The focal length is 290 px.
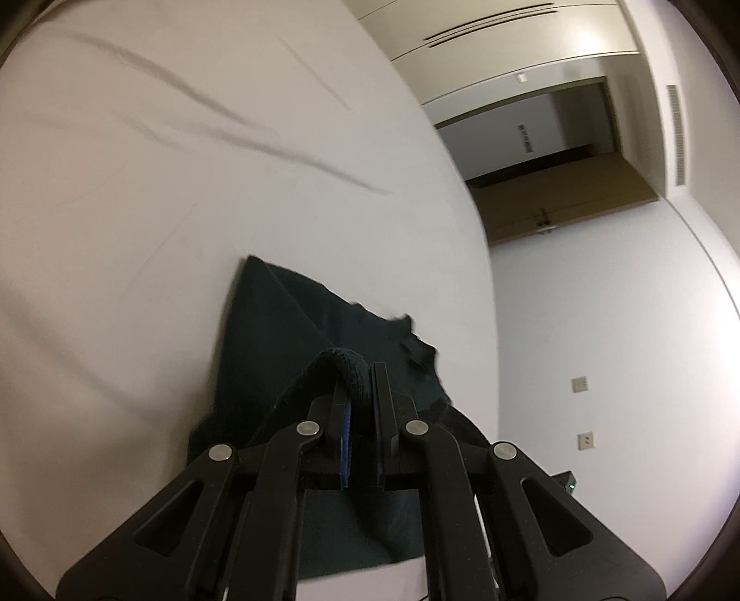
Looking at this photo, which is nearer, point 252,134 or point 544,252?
point 252,134

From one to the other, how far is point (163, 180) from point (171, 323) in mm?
136

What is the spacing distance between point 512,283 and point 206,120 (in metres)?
2.42

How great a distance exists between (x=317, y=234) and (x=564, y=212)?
2655mm

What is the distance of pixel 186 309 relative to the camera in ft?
0.67

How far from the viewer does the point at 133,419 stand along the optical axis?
0.14 metres

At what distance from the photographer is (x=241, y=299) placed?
23.2 cm

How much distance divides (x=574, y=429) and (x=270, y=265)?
1.89m

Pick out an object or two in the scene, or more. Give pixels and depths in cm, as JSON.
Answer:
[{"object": "wooden door", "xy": [555, 204], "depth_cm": 215.5}, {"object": "small dark green garment", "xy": [278, 342], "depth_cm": 24.2}, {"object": "white bed", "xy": [162, 185], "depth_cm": 20.2}]

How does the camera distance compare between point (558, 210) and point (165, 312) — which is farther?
point (558, 210)

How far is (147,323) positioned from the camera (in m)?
0.18

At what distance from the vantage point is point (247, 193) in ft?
0.88

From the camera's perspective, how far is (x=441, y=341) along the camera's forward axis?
576mm

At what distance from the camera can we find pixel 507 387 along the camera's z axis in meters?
1.76

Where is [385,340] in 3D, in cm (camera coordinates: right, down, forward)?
(3.1, 4.9, 38.5)

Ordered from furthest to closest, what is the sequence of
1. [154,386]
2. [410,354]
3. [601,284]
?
[601,284]
[410,354]
[154,386]

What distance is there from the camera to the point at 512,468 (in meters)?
0.06

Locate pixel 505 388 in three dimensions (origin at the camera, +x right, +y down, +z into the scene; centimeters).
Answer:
(98.8, 58.2, 176.6)
